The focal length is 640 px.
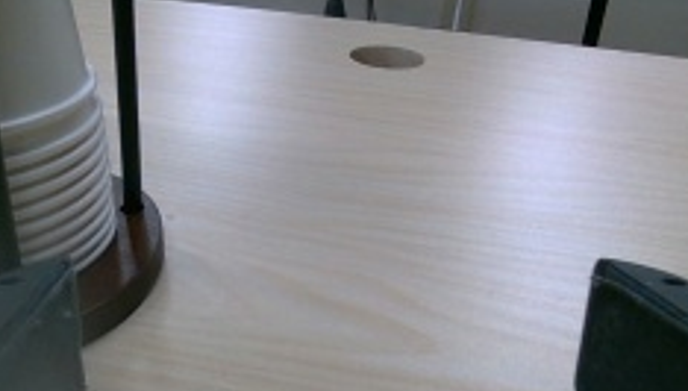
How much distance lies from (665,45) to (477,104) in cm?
126.6

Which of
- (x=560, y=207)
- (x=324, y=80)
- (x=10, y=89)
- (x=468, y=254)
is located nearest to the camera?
(x=10, y=89)

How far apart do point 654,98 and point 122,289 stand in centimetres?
34.2

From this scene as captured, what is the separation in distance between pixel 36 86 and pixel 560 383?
16.5cm

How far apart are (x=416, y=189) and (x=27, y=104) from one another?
16.4cm

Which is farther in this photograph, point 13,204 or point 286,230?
point 286,230

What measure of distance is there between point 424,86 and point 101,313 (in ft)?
0.868

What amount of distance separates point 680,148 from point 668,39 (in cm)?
126.1

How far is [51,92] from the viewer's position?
166 mm

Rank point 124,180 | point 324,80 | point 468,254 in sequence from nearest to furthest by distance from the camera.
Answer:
point 124,180 < point 468,254 < point 324,80

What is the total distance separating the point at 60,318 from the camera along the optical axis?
88 mm

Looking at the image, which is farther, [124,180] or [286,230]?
[286,230]

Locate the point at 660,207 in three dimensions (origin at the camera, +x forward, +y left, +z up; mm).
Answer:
(284, -132, -6)

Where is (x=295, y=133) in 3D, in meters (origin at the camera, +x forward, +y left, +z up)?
(0.318, 0.025, 0.030)

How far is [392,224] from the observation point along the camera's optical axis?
25.2 cm

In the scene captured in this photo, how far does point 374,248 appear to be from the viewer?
23.6 centimetres

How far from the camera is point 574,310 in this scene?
0.706ft

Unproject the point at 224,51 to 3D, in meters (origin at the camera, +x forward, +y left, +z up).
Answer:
(0.423, 0.079, 0.094)

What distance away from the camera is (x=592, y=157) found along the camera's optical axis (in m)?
0.323

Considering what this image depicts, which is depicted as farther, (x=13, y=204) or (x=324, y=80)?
(x=324, y=80)

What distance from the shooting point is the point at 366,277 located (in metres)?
0.220

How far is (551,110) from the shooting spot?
1.225 ft

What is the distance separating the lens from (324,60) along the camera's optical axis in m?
0.421
